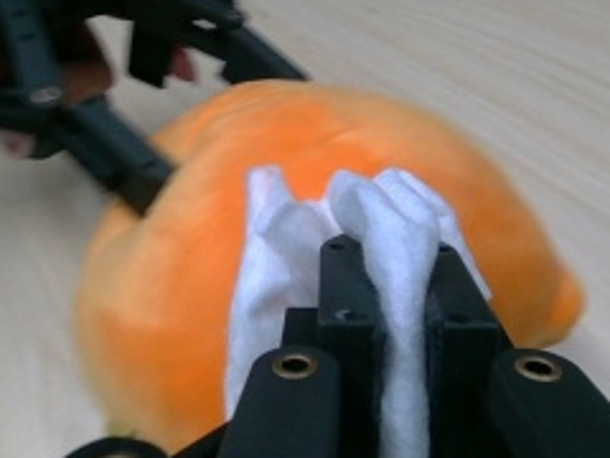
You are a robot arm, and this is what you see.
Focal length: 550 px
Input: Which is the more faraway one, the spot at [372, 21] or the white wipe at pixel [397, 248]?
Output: the spot at [372, 21]
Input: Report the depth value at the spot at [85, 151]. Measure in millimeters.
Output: 161 mm
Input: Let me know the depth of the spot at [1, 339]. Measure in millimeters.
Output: 237 mm
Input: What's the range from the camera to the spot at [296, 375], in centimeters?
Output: 6.8 cm
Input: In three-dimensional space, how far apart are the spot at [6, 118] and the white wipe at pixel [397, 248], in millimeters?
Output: 127 mm
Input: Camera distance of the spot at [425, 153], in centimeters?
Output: 13.4 cm
